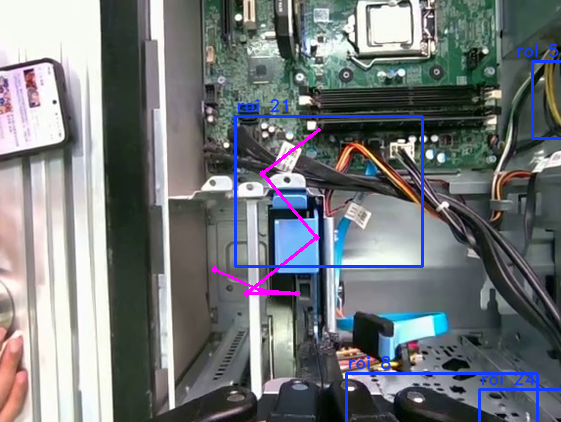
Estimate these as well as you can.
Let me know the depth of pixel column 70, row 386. ~14.5in.
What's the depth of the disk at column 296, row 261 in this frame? ~7.4in.
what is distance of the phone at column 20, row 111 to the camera ~13.7in.
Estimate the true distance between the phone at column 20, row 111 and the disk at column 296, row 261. ~12.2in.
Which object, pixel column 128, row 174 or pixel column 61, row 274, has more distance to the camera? Pixel column 61, row 274.
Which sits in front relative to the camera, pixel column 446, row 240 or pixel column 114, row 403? Pixel column 114, row 403.
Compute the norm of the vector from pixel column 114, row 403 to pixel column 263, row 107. ~9.3in.
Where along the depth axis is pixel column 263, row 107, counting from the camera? ~12.8in.
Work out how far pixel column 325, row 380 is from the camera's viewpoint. ~5.2in.
